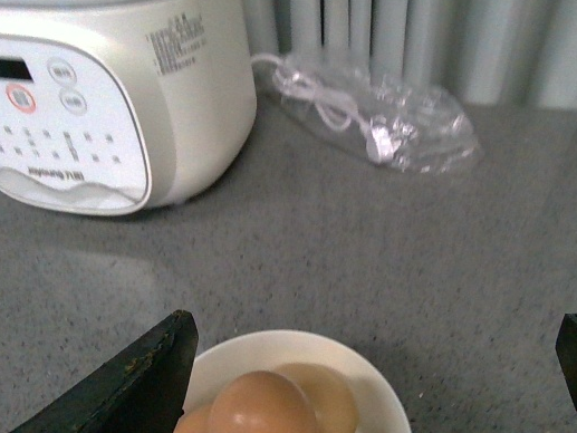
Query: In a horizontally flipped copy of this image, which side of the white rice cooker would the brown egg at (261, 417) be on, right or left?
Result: Left
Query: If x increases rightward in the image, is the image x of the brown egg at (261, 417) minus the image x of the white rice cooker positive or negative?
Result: Positive
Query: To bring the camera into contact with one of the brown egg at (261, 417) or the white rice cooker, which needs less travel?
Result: The brown egg
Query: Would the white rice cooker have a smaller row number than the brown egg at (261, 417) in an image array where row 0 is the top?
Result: Yes
